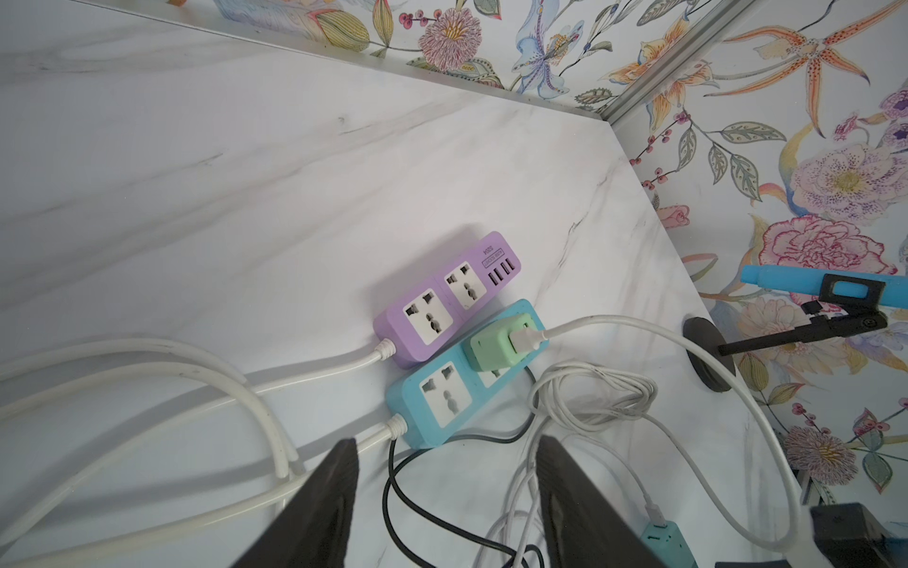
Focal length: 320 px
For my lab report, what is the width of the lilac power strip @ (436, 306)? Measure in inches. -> ~1.8 in
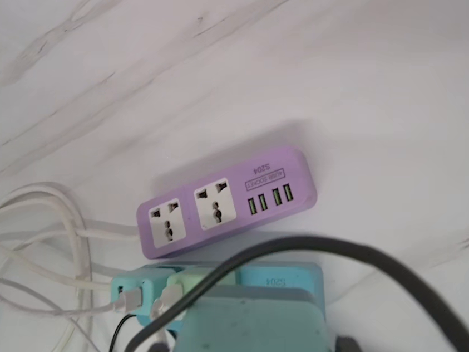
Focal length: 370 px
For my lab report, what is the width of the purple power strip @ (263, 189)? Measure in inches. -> ~2.0 in
